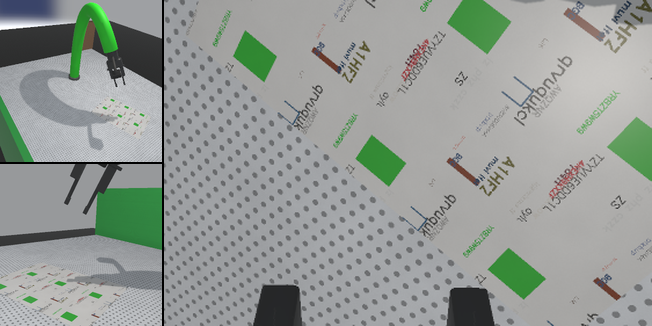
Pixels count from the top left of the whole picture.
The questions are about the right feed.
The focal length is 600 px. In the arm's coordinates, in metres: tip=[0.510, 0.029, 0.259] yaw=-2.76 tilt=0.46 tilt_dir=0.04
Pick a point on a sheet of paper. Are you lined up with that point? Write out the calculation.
Sheet of paper: at (499, 64)
Going straight down, the gripper lands at: (536, 98)
Error right in the image ≈ -0.021 m
Error up in the image ≈ 0.015 m
Image right, in the arm's axes = (cos(yaw), sin(yaw)) = (cos(-2.76), sin(-2.76)) = (-0.928, -0.372)
Image up, in the arm's axes = (-sin(yaw), cos(yaw)) = (0.372, -0.928)
Move = error right * image right + error up * image up = -0.021 * (-0.928, -0.372) + 0.015 * (0.372, -0.928) = (0.025, -0.006) m
Target = tip + move = (0.510, 0.029) + (0.025, -0.006) = (0.535, 0.023) m
Distance to move = sqrt(0.025^2 + (-0.006)^2) = 0.026 m
Lined up (within 0.02 m)? 0.026 >= 0.02, so no
